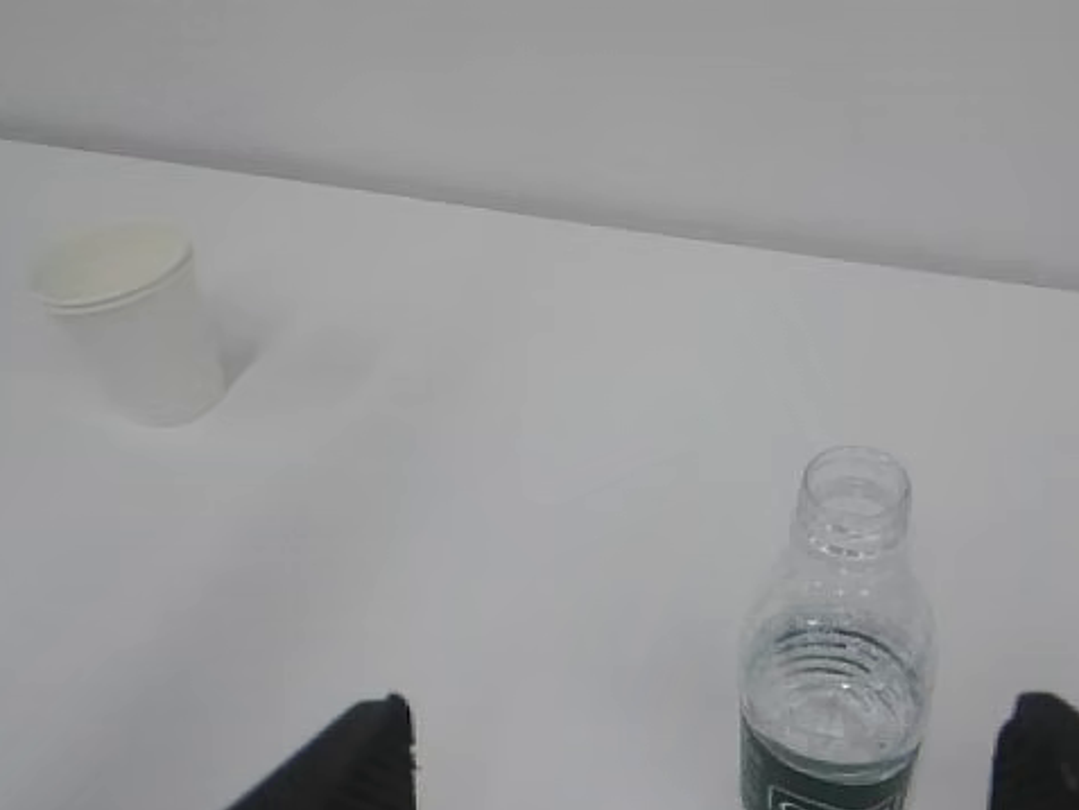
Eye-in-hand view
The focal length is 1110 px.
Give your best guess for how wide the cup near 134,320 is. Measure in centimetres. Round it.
Around 6cm across.
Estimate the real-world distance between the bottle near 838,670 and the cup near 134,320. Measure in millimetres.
About 390mm apart.
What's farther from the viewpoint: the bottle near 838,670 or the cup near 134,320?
Probably the cup.
